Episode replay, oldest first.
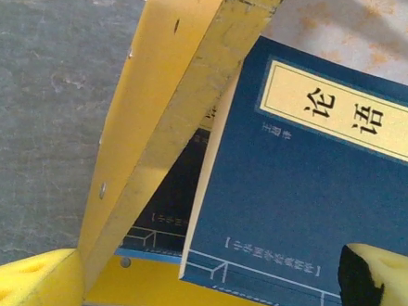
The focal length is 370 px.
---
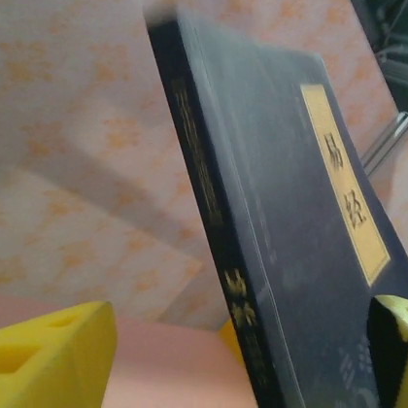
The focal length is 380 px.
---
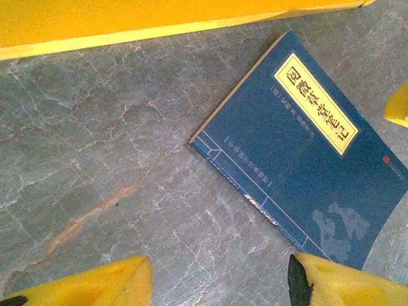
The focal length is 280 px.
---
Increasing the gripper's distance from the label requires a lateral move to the left.
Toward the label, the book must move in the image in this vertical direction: up.
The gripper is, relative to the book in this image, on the left.
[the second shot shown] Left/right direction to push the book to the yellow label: right.
